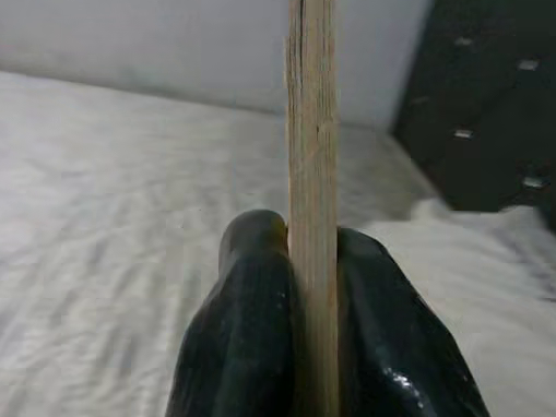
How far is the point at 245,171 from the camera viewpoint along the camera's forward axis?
1.01 m

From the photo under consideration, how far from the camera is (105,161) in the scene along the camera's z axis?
933mm

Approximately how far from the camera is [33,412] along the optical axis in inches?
17.59

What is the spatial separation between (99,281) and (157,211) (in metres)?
0.21

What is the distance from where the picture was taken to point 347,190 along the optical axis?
3.372 feet

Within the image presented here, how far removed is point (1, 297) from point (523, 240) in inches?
27.55

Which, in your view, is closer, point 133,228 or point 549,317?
point 549,317

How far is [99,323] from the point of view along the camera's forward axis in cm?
56.1

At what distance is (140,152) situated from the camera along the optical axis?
998 millimetres

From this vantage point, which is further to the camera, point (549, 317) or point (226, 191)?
point (226, 191)

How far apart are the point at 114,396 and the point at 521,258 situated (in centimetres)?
51.5

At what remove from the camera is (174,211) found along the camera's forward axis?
32.17 inches

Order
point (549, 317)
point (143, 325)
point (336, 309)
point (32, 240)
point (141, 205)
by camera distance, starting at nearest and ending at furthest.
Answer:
point (336, 309) → point (549, 317) → point (143, 325) → point (32, 240) → point (141, 205)

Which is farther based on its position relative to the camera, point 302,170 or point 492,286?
point 492,286

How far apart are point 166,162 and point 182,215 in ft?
0.71

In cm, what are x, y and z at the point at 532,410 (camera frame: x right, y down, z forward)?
(23.0, 18.3, 39.9)

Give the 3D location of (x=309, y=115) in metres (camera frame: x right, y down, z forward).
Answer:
(0.006, -0.017, 0.080)

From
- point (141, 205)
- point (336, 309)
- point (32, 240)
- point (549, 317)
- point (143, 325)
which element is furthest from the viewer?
point (141, 205)

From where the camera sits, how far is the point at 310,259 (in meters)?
0.07

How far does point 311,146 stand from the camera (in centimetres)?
7.9

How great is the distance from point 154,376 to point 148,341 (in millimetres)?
54

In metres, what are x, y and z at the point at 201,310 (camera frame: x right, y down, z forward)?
(-0.012, 0.016, 0.070)
